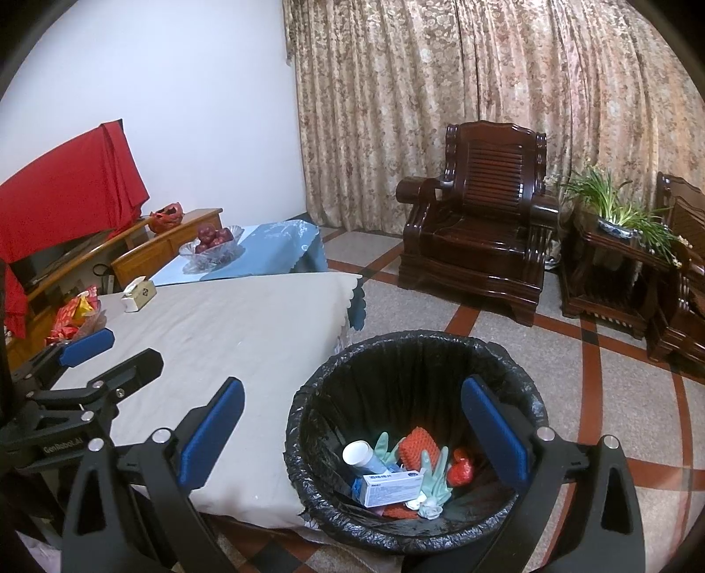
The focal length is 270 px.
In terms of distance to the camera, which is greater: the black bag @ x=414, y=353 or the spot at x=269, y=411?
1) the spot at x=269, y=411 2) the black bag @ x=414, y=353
2) the black bag @ x=414, y=353
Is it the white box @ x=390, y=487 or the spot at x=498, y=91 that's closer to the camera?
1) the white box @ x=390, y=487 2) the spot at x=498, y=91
1) the white box @ x=390, y=487
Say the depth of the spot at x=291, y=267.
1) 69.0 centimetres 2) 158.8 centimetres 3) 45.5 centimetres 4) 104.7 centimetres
4) 104.7 centimetres
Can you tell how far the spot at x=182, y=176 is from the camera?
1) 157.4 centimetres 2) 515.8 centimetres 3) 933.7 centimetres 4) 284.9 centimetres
1) 157.4 centimetres
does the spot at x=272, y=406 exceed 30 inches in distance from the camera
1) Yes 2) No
2) No
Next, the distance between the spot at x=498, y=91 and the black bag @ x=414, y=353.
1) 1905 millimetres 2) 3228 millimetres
1) 1905 millimetres
